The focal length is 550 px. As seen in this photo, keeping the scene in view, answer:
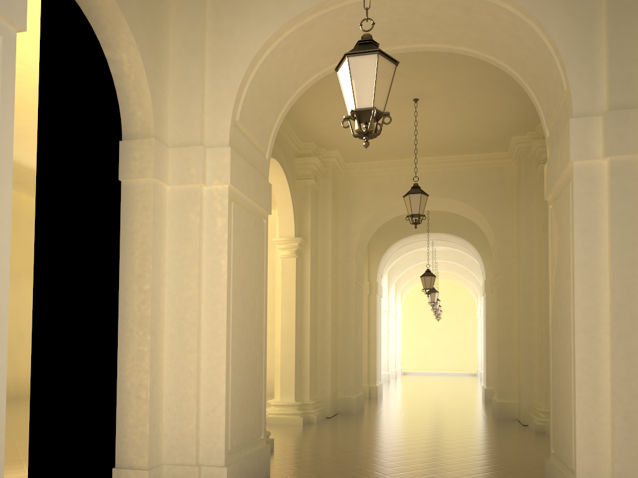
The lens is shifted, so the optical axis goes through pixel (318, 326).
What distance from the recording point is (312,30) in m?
6.40

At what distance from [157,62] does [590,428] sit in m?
5.90

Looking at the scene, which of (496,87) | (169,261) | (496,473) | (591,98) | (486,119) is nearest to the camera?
(591,98)

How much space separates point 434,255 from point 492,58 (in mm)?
20834

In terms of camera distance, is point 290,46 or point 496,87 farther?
point 496,87

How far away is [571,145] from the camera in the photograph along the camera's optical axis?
530 cm

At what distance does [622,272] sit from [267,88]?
4547mm

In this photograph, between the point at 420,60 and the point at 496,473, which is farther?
the point at 420,60

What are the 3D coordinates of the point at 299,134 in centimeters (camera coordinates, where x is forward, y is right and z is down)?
(1247, -43, -437)

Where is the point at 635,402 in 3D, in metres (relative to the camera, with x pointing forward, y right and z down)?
(5.02, 2.91, 0.70)

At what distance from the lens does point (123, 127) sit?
6.03 meters

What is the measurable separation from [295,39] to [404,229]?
12.7 meters

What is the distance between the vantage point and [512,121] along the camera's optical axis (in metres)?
11.6

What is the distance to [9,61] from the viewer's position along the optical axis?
3089 millimetres

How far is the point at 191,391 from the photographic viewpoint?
605 cm

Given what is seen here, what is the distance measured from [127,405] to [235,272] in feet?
6.22

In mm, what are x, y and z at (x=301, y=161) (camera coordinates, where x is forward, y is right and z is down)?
(12866, -419, -3882)

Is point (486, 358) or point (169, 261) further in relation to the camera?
point (486, 358)

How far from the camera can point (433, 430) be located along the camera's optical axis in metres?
11.5

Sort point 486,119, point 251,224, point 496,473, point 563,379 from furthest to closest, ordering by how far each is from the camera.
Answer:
point 486,119 > point 496,473 > point 251,224 > point 563,379

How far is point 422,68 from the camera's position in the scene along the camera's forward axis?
945cm

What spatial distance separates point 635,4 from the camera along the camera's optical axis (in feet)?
16.9

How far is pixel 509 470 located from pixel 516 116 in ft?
24.6
